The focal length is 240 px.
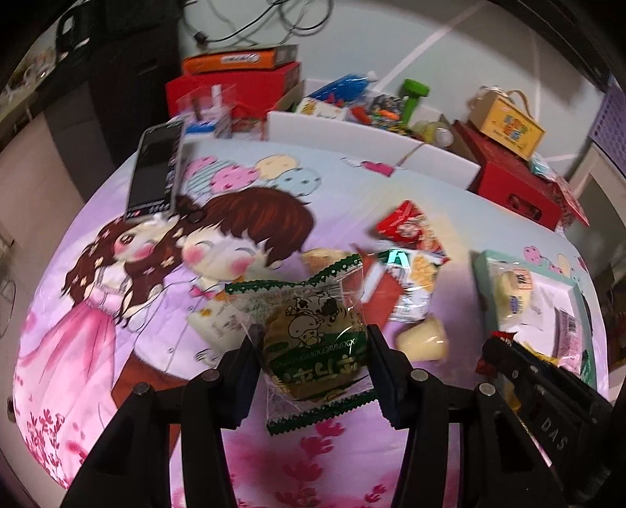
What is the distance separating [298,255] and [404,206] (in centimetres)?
13.3

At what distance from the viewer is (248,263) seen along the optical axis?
0.736ft

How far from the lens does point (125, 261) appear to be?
0.208 metres

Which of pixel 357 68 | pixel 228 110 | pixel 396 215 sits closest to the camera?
pixel 396 215

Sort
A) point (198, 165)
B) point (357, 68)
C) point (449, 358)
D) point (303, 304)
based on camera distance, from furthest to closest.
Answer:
1. point (357, 68)
2. point (198, 165)
3. point (449, 358)
4. point (303, 304)

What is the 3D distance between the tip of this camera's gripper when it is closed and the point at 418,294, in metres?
0.116

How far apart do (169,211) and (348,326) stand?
25.2cm

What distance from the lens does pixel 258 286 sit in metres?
0.102

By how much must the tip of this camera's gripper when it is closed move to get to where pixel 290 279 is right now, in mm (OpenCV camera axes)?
(-19, -25, 92)

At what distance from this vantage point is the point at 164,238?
231 mm

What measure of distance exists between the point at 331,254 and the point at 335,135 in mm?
274

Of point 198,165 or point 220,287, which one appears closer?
point 220,287

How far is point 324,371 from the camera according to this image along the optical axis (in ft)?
0.324

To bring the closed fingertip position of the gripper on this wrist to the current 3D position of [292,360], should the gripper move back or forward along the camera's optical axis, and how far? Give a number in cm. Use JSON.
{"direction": "back", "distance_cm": 3.4}

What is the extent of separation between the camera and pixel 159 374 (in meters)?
0.163

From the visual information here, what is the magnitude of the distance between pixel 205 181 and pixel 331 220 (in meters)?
0.180

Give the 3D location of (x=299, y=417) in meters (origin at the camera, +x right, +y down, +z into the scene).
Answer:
(-0.006, 0.074, 0.103)

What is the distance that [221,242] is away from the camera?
0.233 meters

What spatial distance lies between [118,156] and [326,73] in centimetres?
57.4

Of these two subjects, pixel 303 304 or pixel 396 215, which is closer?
pixel 303 304

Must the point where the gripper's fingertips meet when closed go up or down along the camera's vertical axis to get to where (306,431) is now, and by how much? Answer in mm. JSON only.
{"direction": "down", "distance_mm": 91}

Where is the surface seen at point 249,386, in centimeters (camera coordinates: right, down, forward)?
(-2.5, 4.7, 8.5)

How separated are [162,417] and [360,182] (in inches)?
12.94

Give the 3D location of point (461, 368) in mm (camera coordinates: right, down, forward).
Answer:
(148, 98, 189)

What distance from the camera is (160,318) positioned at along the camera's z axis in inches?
7.45

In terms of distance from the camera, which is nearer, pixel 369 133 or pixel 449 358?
pixel 449 358

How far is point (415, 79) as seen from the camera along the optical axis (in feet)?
1.495
